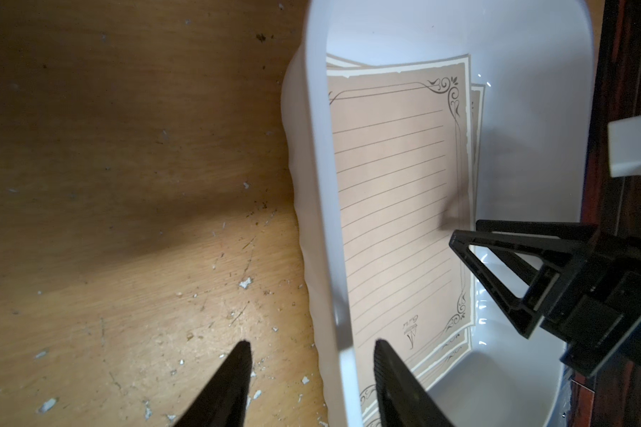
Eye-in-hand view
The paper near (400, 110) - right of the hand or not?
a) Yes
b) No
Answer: a
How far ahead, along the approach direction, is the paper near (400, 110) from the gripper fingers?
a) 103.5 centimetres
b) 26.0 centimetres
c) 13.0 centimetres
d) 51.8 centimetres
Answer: c
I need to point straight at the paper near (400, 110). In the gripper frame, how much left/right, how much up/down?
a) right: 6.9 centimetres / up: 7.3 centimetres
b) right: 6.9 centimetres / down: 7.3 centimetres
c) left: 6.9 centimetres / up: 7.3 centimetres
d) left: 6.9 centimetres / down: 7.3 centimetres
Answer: a
